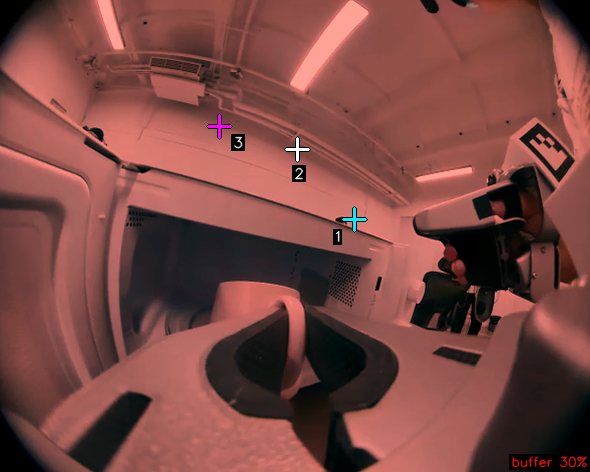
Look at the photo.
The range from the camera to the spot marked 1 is 357 centimeters.
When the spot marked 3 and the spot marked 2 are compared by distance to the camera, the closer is the spot marked 3.
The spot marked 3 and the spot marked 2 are 152 centimeters apart.
